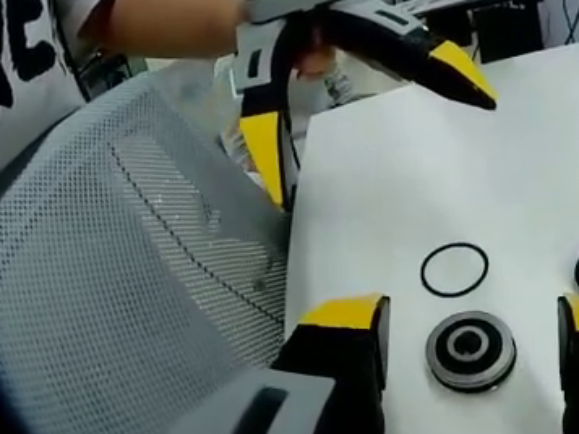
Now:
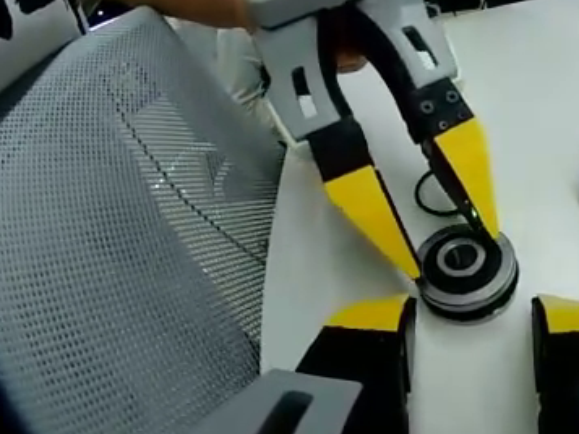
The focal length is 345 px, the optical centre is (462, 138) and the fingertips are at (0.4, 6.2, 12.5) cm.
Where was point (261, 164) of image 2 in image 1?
[271, 232]
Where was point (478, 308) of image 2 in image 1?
[482, 385]
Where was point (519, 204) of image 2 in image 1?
[514, 276]
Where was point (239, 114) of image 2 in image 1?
[243, 180]
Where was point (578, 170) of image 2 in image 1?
[568, 252]
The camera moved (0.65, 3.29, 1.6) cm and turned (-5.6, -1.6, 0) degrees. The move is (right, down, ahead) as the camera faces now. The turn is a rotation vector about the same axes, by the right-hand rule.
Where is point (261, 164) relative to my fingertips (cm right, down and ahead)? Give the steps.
Same point in image 1: (271, 232)
Lens distortion: too large to triangulate
Estimated depth ≈ 24.2 cm
Right of the camera ≈ -16.1 cm
Down from the camera ≈ 2.1 cm
From the fingertips = (right, down, depth) - fingertips = (-16.1, 2.1, 24.2) - (0.4, 6.2, 12.5) = (-16.5, -4.1, 11.7) cm
Would closing now pinch that exact spot? no
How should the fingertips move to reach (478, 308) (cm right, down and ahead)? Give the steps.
Same point in image 1: (482, 385)
Lens distortion: too large to triangulate
Estimated depth ≈ 11.5 cm
Right of the camera ≈ 0.6 cm
Down from the camera ≈ 6.2 cm
From the fingertips = (right, down, depth) - fingertips = (0.6, 6.2, 11.5) - (0.4, 6.2, 12.5) = (0.2, 0.0, -1.0) cm
Would closing now pinch that exact spot? yes
